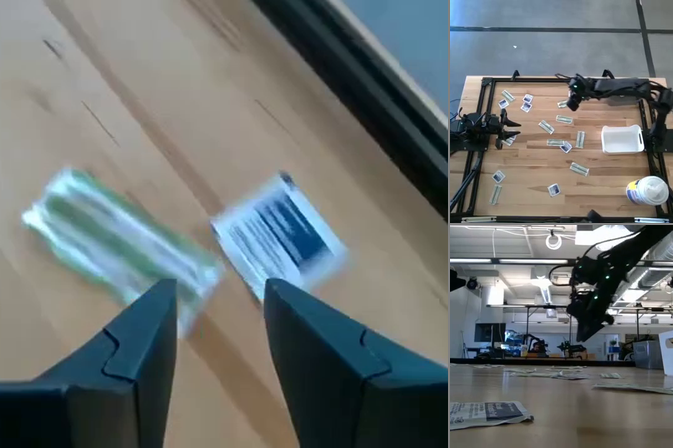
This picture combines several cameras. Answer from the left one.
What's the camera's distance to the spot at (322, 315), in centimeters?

8.4

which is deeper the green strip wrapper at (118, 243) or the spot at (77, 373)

green strip wrapper at (118, 243)

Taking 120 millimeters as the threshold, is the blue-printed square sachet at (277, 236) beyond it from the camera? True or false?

true

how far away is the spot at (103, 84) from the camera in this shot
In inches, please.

7.9

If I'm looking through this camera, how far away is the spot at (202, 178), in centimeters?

19.7

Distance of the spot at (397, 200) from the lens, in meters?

0.211

